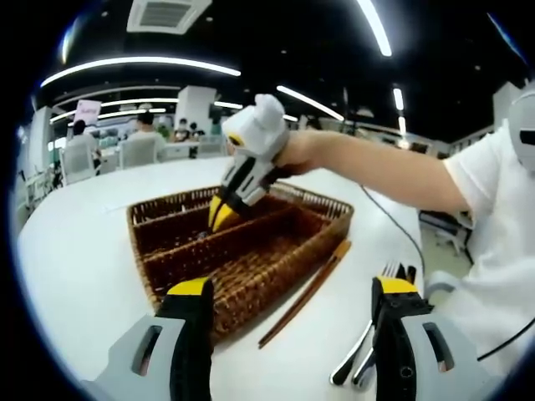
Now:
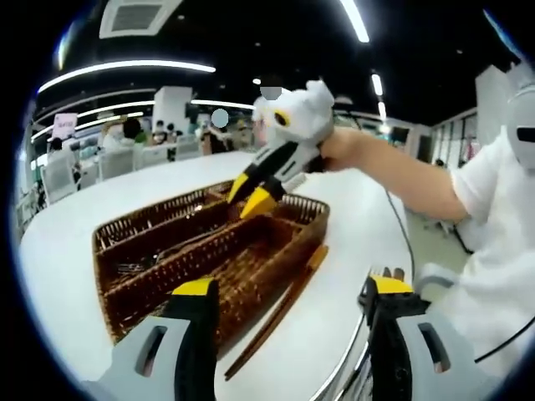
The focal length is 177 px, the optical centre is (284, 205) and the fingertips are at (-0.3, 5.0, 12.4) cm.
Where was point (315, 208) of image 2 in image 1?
[340, 208]
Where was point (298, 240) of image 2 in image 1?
[324, 233]
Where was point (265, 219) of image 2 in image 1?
[297, 212]
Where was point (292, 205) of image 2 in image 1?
[319, 205]
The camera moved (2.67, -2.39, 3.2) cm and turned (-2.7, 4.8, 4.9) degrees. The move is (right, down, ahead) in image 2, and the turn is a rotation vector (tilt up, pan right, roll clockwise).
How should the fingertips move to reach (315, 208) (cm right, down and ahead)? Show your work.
Match in image 1: (340, 208)
Lens distortion: small
Without the rotation = (340, 208) rotated by (2.7, -4.8, -4.9) degrees = (324, 196)
Shift in y = 196 - 208 = -12 px
Pixels from centre = 196 - 205 = -9 px
Depth = (focal length · move down - pixels from centre · move ahead) / shift = (177 · (-2.39) - (-9) · 3.2) / (-12) = (-423.03 - (-28.8)) / (-12) = -394.23 / (-12) = 32.9 cm
Right of the camera ≈ 5.9 cm
Down from the camera ≈ 0.5 cm
From the fingertips = (right, down, depth) - fingertips = (5.9, 0.5, 32.9) - (-0.3, 5.0, 12.4) = (6.2, -4.5, 20.5) cm
Would closing now pinch that exact spot? no
